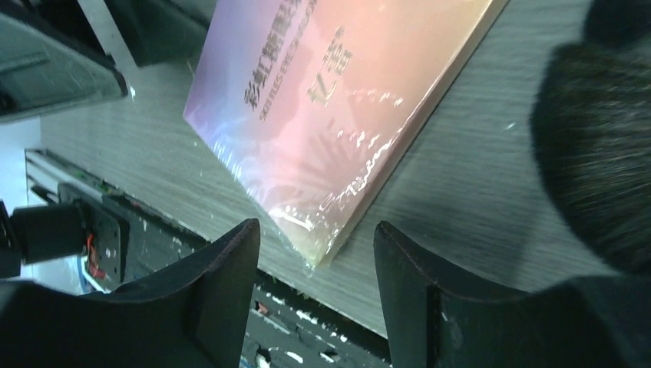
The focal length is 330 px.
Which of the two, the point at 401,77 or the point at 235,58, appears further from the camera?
the point at 235,58

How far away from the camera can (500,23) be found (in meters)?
0.120

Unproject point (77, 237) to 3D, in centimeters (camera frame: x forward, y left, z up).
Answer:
(36.0, 26.7, -5.4)

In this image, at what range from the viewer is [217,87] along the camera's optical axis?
0.678 ft

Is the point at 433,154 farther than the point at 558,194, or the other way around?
the point at 433,154

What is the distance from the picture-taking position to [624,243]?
100 mm

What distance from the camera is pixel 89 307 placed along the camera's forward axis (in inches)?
1.71

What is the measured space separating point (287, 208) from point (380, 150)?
0.062 meters

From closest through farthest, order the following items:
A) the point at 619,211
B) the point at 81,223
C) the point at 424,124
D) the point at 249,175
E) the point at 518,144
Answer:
1. the point at 619,211
2. the point at 518,144
3. the point at 424,124
4. the point at 249,175
5. the point at 81,223

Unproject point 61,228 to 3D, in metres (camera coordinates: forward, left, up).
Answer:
(0.349, 0.276, -0.042)

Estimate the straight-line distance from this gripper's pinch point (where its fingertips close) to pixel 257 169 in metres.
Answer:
0.059

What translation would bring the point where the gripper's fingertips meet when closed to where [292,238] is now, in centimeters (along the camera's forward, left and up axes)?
(2.6, 1.2, -0.9)

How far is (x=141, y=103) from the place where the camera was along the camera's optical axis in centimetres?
29.7

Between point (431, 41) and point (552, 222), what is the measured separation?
0.079 meters

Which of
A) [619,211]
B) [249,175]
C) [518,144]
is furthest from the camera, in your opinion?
[249,175]

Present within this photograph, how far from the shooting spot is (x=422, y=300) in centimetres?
7.9

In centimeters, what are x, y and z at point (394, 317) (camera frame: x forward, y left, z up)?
(10.9, -2.4, -4.3)

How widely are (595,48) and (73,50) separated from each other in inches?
7.96

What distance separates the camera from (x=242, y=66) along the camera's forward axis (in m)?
0.190

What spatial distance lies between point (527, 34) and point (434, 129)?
0.147 ft

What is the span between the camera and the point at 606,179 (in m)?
0.100

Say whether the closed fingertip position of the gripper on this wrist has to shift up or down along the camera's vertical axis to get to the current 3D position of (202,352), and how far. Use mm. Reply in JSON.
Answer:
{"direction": "down", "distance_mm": 21}

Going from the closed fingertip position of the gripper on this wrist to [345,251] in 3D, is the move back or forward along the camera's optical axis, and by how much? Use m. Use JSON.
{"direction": "forward", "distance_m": 0.023}

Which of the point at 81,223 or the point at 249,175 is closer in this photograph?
the point at 249,175

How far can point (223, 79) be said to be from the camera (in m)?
0.203

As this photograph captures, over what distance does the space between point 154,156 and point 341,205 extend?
210mm

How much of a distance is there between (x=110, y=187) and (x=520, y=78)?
1.297 ft
